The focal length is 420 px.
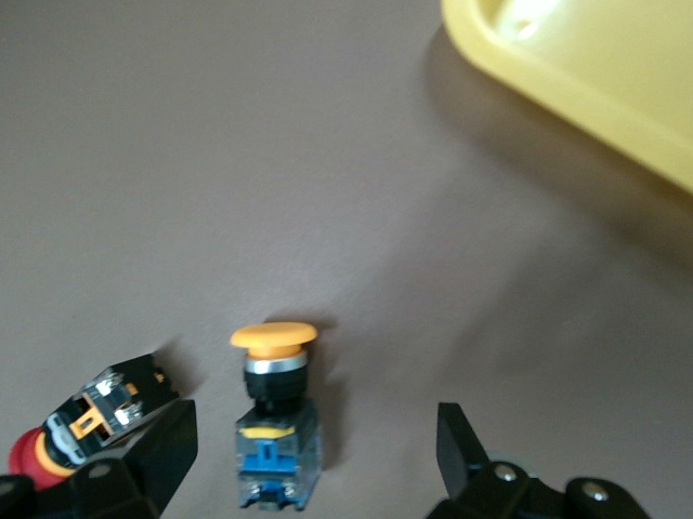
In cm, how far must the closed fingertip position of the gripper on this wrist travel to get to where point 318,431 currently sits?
5.2

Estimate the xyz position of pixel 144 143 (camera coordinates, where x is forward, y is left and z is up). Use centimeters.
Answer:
(23.1, 11.3, 6.5)

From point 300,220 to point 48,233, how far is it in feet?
0.50

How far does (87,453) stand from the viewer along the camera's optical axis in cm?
19.0

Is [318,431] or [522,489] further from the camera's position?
[318,431]

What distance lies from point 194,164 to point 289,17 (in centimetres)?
9.2

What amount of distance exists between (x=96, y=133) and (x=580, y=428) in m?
0.29

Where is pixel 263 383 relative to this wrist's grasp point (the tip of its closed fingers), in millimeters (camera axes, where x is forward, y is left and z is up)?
(20, 27, 6)

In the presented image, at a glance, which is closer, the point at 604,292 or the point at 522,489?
the point at 522,489

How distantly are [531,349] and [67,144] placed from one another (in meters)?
0.27

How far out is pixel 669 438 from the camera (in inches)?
7.20

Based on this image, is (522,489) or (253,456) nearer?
(522,489)

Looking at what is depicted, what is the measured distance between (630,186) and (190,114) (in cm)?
22.1

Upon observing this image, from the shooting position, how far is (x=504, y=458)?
193 mm

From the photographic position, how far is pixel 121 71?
234 millimetres

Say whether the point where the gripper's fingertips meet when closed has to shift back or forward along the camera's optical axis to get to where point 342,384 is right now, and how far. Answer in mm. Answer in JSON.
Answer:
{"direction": "forward", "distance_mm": 46}

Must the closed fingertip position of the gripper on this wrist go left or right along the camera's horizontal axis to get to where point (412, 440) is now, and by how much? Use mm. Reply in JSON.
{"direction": "right", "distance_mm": 41}

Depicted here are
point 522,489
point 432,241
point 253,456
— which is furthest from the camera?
point 432,241

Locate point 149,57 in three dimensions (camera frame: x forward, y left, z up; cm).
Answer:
(23.1, 11.1, 11.3)

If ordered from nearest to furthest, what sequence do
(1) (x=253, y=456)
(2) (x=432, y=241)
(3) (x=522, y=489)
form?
(3) (x=522, y=489) → (1) (x=253, y=456) → (2) (x=432, y=241)

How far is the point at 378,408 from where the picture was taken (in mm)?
207

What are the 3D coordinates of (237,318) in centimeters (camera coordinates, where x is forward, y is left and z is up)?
(22.0, 5.9, -3.0)

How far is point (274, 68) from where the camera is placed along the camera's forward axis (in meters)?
0.22

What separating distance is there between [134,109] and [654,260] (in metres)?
0.27

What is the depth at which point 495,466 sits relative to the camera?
0.11 meters

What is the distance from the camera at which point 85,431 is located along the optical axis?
18.9 centimetres

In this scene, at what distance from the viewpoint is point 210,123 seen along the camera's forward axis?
0.22 metres
